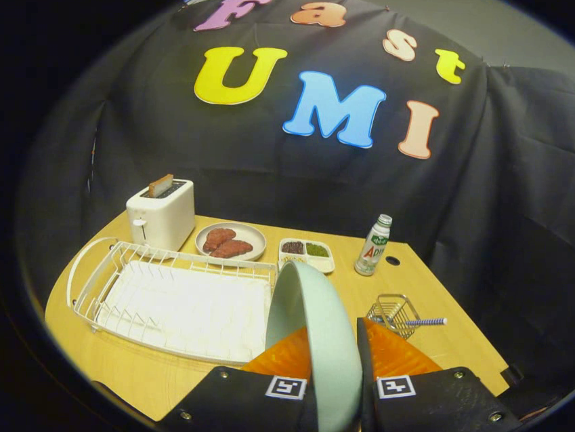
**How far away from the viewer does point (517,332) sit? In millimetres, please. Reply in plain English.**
Around 350mm.

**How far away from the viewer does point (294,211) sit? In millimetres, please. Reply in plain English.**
Around 858mm.

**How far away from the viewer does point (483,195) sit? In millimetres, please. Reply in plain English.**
Around 691mm.

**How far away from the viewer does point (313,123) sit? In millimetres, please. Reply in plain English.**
Around 746mm.

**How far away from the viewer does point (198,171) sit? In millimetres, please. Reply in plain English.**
Around 776mm.

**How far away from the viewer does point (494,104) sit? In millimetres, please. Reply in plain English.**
Around 608mm.

